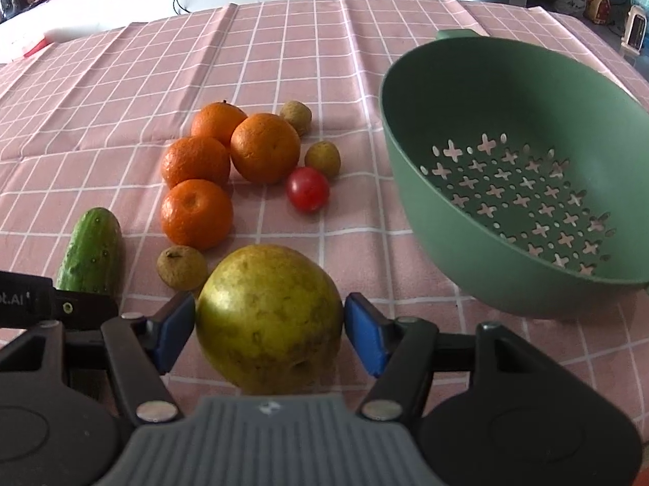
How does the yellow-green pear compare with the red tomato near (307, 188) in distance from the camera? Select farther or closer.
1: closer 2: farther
1
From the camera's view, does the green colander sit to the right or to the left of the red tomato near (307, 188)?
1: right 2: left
1
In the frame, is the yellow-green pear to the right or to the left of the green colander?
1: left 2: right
1
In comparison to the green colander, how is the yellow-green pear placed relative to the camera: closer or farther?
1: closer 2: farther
1
